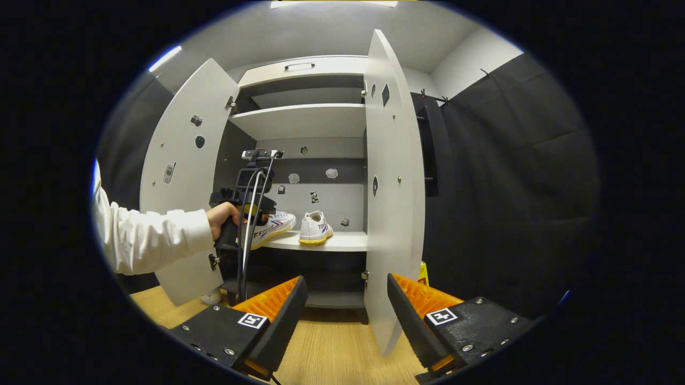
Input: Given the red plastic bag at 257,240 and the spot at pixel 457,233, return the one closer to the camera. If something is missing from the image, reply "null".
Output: null
